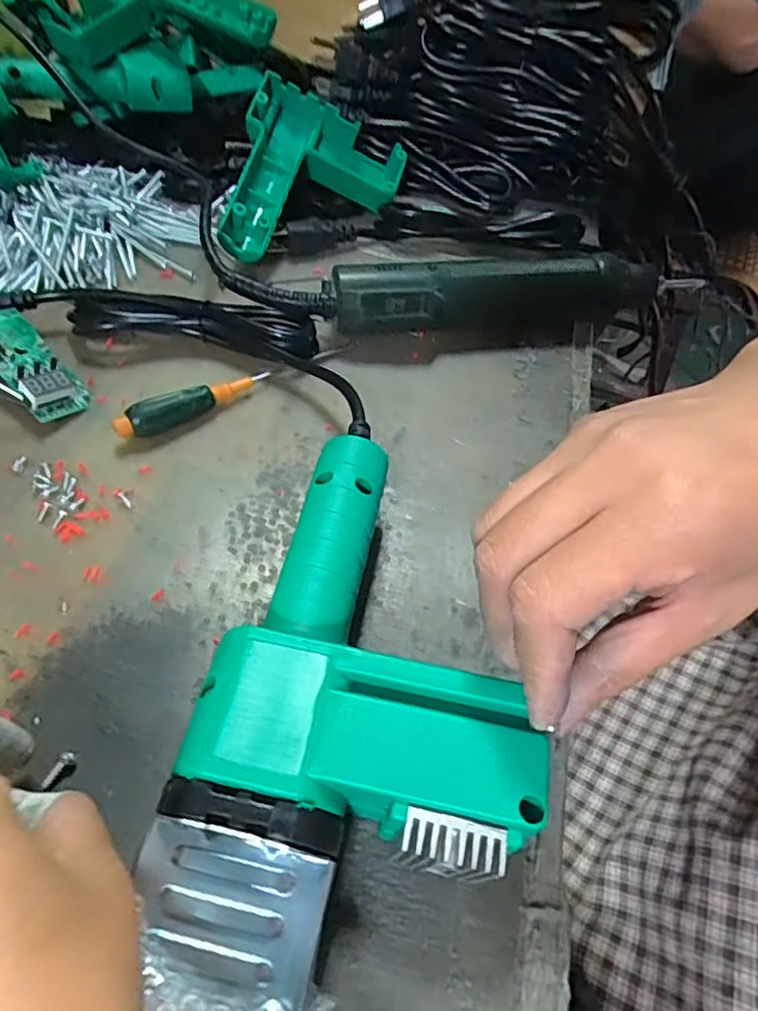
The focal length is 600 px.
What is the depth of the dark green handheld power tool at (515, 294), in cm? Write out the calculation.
Edges: (333, 301), (703, 282)
Actual size across the view ≈ 23.9 cm
Apparent size = √((703 − 333)² + (301 − 282)²) = 370 px
Depth = focal length × actual size / apparent size = 600 × 23.9 / 370 = 38.8 cm
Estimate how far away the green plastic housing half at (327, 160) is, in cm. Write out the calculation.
Edges: (331, 104), (244, 263)
Actual size across the view ≈ 13.6 cm
Apparent size = √((331 − 244)² + (263 − 104)²) = 181 px
Depth = focal length × actual size / apparent size = 600 × 13.6 / 181 = 45.1 cm
